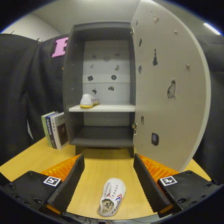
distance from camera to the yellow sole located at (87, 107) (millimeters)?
Roughly 450 millimeters from the viewpoint.
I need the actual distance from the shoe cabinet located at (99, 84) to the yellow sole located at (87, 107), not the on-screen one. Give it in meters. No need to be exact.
roughly 0.31 meters
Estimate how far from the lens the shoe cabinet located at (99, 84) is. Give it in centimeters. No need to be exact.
69 centimeters.
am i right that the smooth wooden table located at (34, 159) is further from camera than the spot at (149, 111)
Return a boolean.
True
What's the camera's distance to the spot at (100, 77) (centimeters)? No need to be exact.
The camera is 68 centimeters from the spot at (100, 77).
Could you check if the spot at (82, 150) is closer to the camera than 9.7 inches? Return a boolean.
False
